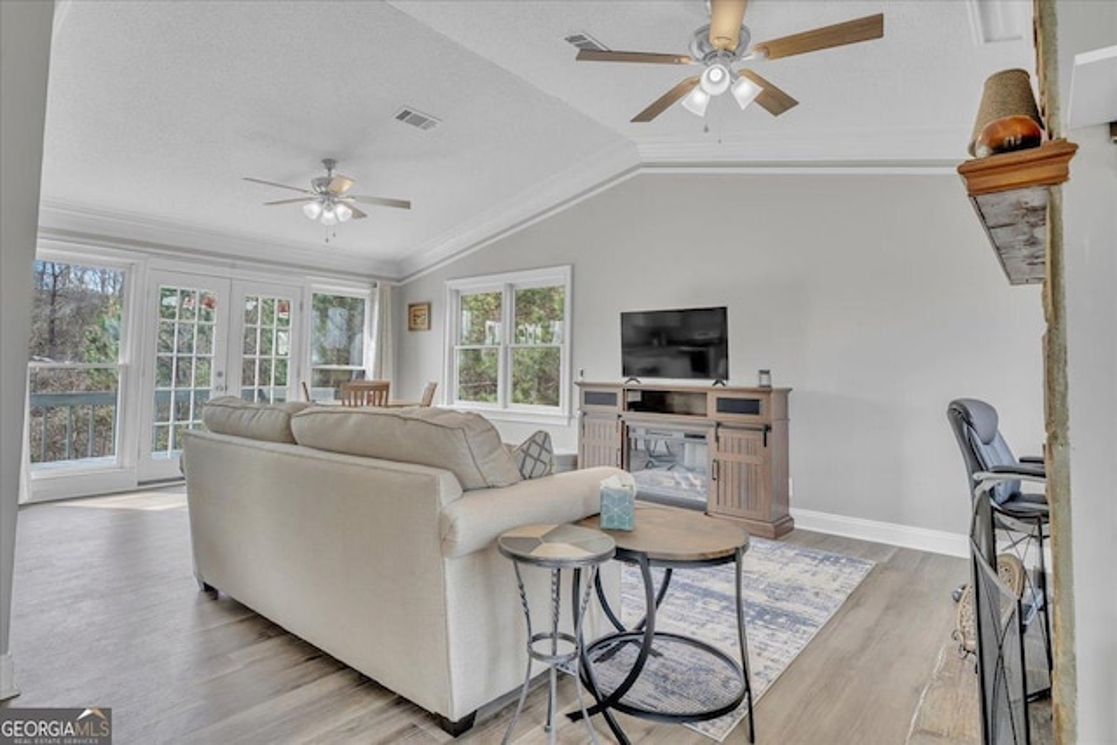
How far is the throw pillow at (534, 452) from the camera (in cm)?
218.0
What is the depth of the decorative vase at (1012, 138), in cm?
87.0
